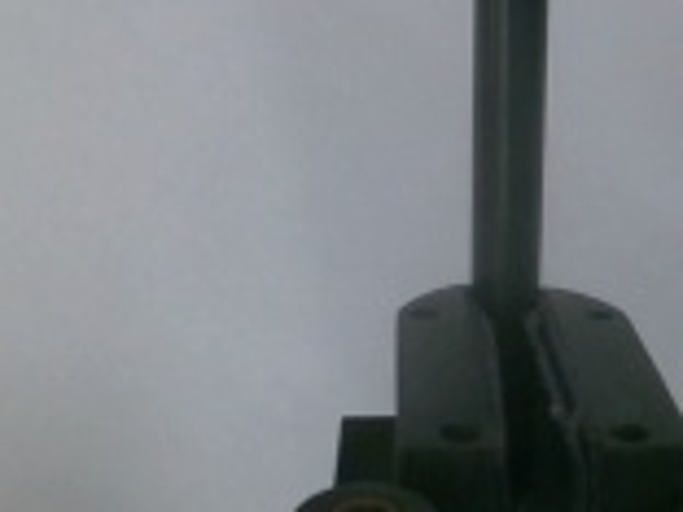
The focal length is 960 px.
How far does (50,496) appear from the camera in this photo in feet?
0.53

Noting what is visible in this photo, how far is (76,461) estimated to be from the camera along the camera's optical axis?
0.530ft

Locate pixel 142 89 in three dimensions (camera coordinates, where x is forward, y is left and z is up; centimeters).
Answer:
(18.8, 3.8, 3.2)

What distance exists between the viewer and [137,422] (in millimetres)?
163

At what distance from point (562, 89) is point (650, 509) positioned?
122mm

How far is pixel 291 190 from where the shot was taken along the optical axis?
175mm

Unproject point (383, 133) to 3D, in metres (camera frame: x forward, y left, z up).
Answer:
(0.177, -0.008, 0.022)

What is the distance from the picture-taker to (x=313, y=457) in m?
0.16

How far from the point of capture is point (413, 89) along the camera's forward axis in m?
0.18

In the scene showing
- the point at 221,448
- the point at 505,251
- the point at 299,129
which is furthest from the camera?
the point at 299,129

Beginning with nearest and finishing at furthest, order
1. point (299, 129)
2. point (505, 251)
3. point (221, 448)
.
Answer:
1. point (505, 251)
2. point (221, 448)
3. point (299, 129)

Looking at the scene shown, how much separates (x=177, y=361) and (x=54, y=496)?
0.03m

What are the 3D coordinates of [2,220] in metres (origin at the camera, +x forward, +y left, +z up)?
(0.181, 0.062, 0.006)

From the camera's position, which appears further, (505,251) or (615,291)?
(615,291)

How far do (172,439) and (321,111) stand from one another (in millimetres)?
66

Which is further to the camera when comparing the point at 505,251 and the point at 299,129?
the point at 299,129

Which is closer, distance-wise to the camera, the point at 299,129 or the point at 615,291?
the point at 615,291

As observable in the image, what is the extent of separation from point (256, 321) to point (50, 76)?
0.220ft

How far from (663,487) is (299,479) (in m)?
0.10

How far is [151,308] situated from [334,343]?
3.4 centimetres

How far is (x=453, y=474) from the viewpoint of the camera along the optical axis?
67mm

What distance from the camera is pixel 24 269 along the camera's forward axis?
0.18m

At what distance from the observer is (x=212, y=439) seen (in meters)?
0.16
